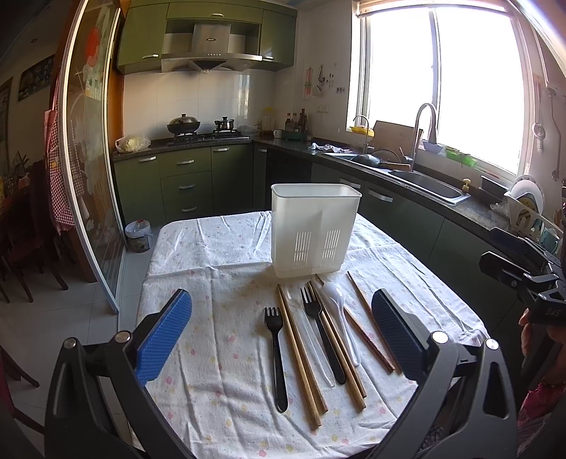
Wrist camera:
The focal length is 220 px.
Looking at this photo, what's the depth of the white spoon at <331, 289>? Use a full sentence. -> The white spoon at <331, 289> is at a depth of 0.351 m.
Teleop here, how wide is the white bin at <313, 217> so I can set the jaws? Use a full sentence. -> The breadth of the white bin at <313, 217> is about 0.138 m.
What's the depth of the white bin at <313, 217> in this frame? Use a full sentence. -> The white bin at <313, 217> is at a depth of 0.335 m.
